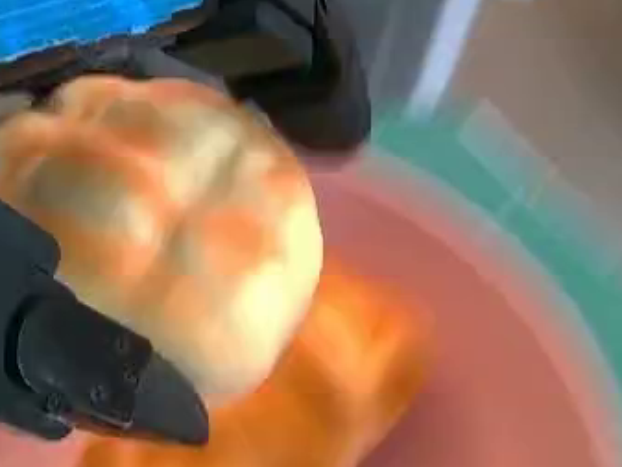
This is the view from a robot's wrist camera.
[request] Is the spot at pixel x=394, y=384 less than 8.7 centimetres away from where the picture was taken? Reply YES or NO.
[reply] NO.
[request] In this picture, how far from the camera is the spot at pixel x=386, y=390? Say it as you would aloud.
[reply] Nineteen centimetres.
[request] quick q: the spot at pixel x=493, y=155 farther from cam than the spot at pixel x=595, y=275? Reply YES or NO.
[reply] YES.
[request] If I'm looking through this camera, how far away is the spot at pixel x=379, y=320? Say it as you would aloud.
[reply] Twenty centimetres.
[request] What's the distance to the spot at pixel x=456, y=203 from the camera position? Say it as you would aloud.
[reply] Forty centimetres.
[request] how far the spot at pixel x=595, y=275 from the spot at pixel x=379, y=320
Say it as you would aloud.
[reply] Twenty-two centimetres.
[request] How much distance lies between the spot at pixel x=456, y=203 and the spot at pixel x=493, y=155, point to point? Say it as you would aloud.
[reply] Six centimetres.
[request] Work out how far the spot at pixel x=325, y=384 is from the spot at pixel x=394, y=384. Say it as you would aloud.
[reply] Two centimetres.
